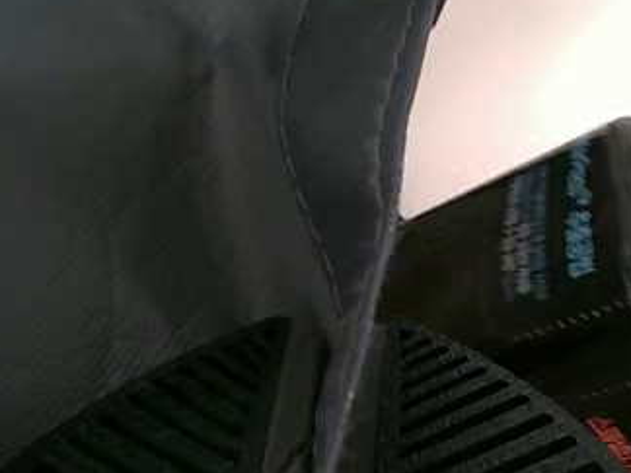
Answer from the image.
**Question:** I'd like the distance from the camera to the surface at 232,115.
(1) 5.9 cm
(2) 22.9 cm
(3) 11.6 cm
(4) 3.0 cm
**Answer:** (2)

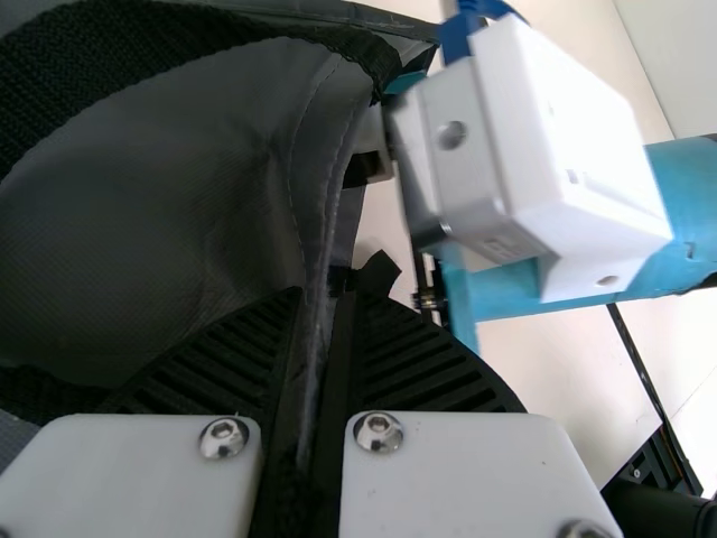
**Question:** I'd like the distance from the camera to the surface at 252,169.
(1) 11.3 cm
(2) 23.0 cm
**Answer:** (2)

